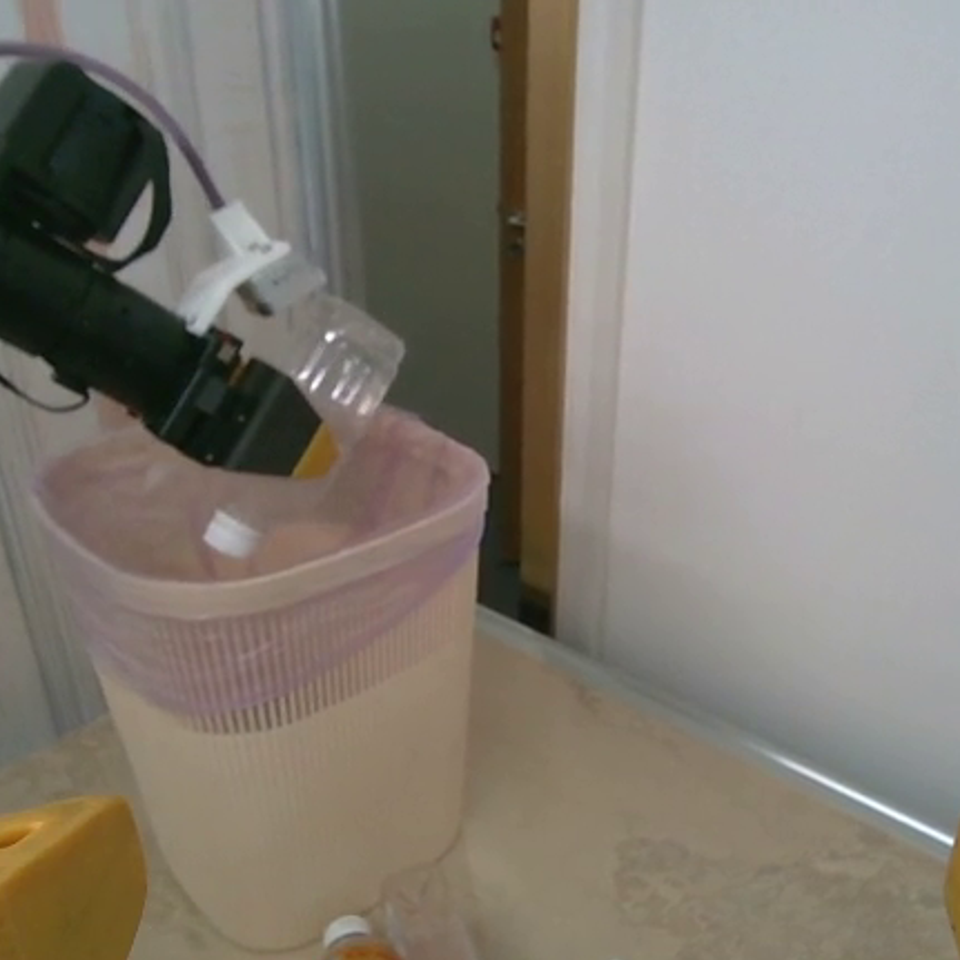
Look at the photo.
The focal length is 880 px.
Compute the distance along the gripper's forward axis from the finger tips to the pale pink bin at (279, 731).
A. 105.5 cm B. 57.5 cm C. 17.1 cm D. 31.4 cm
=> D
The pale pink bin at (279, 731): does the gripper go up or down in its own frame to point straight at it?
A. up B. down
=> B
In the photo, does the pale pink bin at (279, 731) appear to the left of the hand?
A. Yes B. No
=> A
